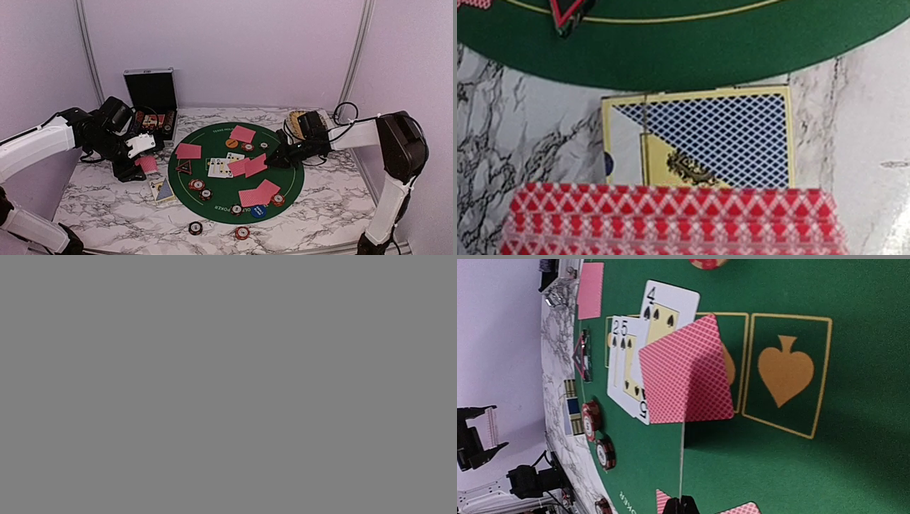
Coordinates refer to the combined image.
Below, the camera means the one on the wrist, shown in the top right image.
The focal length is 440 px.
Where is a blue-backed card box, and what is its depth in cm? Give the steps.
Pixel: (715, 138)
Endpoints: (604, 144), (790, 136)
Size in the image = √((790 - 604)² + (144 - 136)²) = 186 px
Real size ≈ 8.8 cm
Depth = focal length × real size / size in the image = 440 × 8.8 / 186 = 20.8 cm
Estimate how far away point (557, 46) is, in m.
0.23
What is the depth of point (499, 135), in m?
0.25
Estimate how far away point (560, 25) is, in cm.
22.3
